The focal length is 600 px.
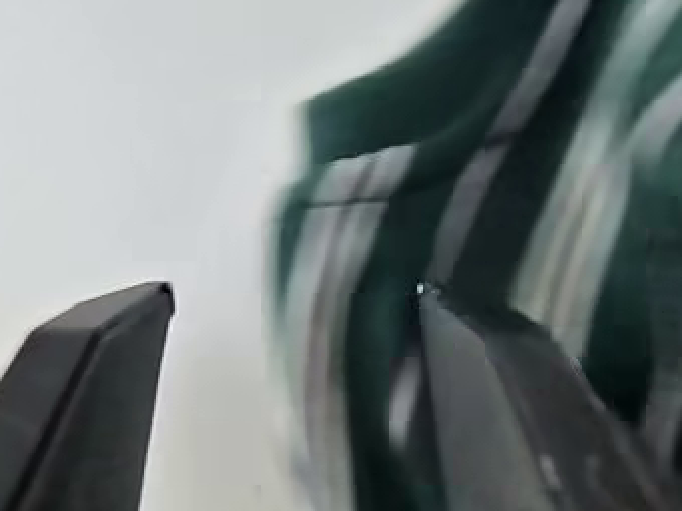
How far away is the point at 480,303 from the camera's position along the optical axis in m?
0.086

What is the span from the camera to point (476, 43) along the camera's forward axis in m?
0.125

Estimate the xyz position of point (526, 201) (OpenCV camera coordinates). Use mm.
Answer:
(35, -10, 119)

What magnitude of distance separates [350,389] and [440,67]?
0.213ft

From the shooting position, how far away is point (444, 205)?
11.5 cm

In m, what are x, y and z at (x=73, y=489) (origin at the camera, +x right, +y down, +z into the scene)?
(-0.028, 0.024, 0.061)

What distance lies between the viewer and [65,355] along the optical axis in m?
0.066

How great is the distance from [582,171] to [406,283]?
43mm

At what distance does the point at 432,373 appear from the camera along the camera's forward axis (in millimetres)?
88

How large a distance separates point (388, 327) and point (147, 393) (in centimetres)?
4.2

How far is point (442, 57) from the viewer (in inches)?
4.83

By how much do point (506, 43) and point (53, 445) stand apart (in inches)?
4.36

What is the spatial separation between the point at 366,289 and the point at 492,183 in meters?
0.033

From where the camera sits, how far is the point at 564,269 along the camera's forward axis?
11.7 cm

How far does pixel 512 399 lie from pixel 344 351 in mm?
41

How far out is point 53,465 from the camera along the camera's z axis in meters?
0.057

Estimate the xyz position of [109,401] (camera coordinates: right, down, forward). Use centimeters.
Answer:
(-2.8, 1.8, 7.1)

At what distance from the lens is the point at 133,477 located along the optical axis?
0.081 m
